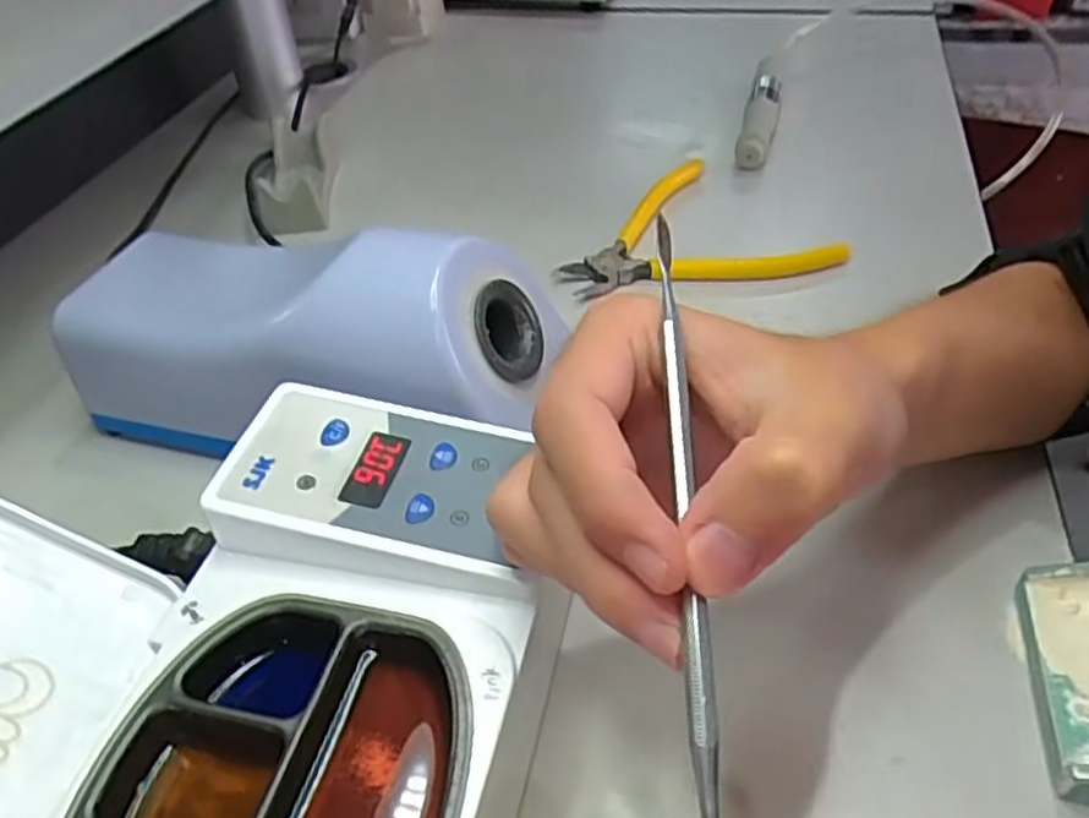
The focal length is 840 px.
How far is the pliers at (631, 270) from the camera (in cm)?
48.1
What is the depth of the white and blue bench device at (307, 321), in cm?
34.9
